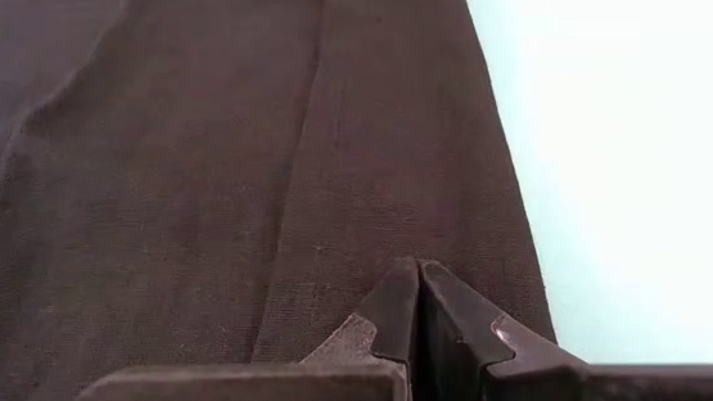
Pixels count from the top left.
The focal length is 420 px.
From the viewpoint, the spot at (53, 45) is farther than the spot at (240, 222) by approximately 0.049 meters.
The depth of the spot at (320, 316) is 0.115 meters.
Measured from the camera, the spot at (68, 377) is 0.115 meters away.
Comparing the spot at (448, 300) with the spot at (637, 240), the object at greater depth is the spot at (637, 240).
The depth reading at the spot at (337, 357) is 0.060 meters.
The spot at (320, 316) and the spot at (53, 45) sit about 0.171 meters from each other.
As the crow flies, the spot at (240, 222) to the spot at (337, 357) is 0.086 meters.
